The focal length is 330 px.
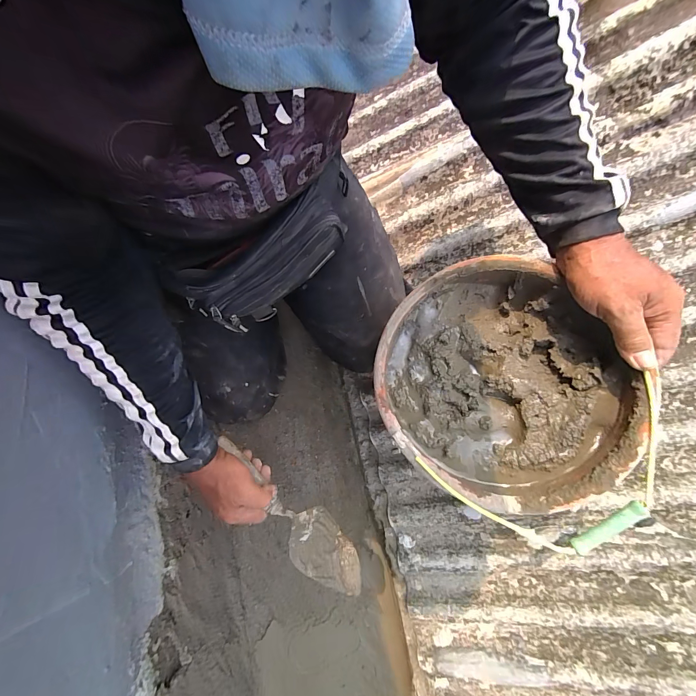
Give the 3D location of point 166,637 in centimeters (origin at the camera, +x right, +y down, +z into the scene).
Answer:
(-24.8, 39.6, 45.1)

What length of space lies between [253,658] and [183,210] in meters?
0.779

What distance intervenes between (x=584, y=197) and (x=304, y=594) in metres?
0.793

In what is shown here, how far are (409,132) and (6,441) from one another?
74.2 centimetres

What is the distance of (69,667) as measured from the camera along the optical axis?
0.996 ft

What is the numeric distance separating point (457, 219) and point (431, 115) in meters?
0.217

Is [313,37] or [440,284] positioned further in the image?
[440,284]

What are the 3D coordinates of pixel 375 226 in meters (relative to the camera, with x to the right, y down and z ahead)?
(0.041, -0.182, 0.494)

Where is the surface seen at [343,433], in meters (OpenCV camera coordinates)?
(-0.010, 0.187, 0.720)

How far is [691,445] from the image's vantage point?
44.6 cm

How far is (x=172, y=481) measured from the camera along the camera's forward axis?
21.24 inches

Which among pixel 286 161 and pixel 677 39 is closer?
pixel 286 161

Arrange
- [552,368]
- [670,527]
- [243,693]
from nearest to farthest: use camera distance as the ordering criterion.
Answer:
1. [552,368]
2. [670,527]
3. [243,693]

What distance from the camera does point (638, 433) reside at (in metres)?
0.316

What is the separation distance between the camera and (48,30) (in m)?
0.141

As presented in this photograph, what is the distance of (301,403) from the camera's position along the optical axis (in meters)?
0.734

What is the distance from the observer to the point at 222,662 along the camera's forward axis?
0.537 meters

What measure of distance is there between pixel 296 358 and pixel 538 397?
1.632 feet

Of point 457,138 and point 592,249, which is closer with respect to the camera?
point 592,249

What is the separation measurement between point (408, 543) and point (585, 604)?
10.32 inches

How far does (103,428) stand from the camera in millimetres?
409

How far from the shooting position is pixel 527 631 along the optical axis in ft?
1.668

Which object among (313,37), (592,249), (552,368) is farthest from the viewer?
(552,368)
